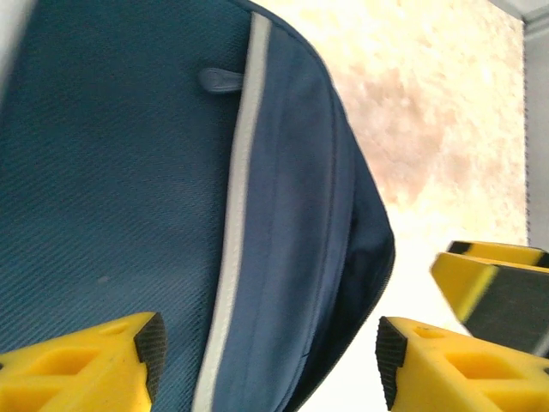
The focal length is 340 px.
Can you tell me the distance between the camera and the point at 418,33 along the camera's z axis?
45.8cm

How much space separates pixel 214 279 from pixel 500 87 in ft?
2.114

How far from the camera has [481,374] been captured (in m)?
0.072

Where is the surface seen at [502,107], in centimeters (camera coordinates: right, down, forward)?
(40.9, -17.7, 58.5)

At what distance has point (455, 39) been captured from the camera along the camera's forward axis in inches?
20.04

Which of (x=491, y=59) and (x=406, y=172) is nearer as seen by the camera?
(x=406, y=172)

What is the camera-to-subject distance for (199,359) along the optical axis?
167 millimetres

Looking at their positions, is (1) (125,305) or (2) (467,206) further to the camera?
(2) (467,206)

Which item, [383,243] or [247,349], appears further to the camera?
[383,243]

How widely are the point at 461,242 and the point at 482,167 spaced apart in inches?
13.16

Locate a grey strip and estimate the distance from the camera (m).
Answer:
[236, 215], 0.177 m

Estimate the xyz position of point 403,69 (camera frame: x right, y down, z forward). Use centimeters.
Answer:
(17.6, -18.2, 43.9)

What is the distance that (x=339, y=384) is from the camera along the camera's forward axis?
366 mm

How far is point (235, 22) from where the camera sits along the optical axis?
181 millimetres

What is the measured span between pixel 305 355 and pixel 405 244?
29.6 centimetres

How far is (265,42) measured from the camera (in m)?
0.182

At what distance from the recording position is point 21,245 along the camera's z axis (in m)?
0.134

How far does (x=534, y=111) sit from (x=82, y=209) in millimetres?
824
